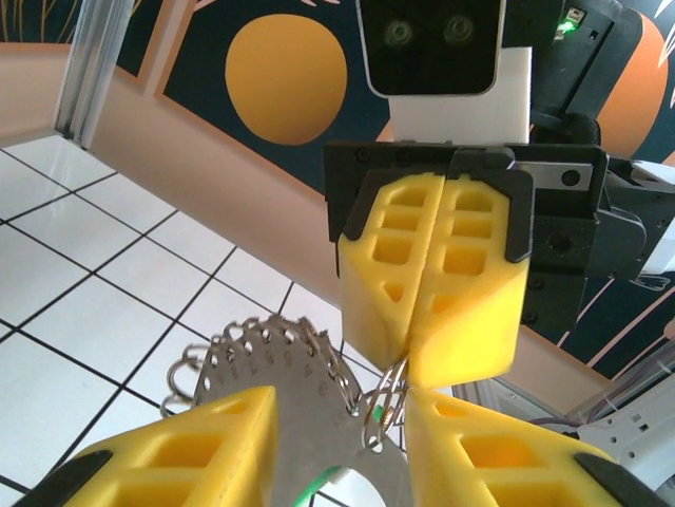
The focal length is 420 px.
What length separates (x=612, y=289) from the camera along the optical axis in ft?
2.18

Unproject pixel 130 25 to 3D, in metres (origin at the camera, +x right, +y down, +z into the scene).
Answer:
(-0.293, -0.327, 0.589)

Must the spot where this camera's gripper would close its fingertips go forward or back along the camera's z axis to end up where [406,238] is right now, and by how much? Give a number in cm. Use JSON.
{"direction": "forward", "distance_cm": 2.3}

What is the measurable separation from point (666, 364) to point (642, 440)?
1.236 feet

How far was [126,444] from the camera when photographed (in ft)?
0.22

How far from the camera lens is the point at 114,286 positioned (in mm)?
446

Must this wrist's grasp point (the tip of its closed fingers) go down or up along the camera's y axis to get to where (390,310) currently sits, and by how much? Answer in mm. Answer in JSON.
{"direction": "up", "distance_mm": 21}

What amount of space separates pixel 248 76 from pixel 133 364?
1.388 feet

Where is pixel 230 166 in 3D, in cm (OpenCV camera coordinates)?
(-16.6, -14.1, 65.8)

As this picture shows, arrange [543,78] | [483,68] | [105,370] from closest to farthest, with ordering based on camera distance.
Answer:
1. [483,68]
2. [543,78]
3. [105,370]

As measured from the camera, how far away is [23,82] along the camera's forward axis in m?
0.53

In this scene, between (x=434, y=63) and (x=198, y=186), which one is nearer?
(x=434, y=63)

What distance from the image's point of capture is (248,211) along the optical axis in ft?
2.24

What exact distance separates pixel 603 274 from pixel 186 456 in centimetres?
23.2

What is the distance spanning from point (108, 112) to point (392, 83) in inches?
25.56

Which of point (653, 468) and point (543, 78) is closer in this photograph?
point (543, 78)

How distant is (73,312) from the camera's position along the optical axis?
39.4 cm

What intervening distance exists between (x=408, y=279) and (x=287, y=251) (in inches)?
23.85

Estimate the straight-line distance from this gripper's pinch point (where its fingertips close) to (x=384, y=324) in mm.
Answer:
22

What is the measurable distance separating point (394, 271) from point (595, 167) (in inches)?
3.63

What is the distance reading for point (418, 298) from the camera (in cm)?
10.2

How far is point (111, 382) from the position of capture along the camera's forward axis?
0.36 meters

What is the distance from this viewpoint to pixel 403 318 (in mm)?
97

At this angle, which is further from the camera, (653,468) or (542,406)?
(542,406)

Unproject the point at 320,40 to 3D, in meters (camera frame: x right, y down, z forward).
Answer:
(-0.021, -0.294, 0.567)

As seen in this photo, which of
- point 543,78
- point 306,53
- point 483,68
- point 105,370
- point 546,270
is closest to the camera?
point 483,68

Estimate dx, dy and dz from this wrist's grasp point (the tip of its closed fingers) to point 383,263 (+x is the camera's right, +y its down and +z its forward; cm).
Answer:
(1.1, -3.2, 1.7)
